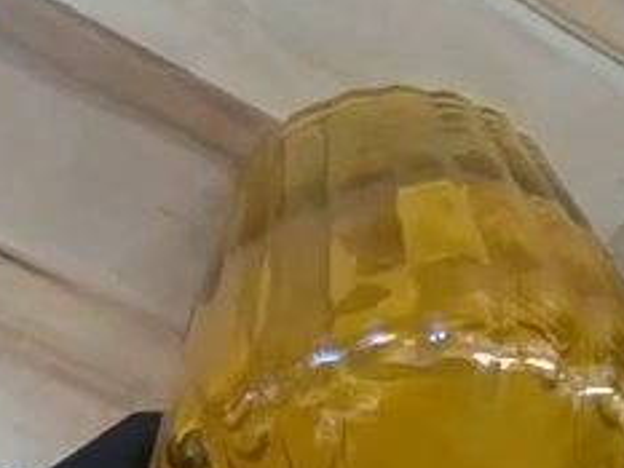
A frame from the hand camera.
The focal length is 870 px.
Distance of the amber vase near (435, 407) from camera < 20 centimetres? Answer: yes
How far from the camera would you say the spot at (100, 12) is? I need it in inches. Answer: 5.4 inches
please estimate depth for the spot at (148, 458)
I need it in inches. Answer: 3.5 inches
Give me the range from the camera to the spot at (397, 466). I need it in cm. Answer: 7.4 centimetres
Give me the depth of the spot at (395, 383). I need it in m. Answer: 0.073 metres
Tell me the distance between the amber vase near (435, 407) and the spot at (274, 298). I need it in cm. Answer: 2.2 centimetres
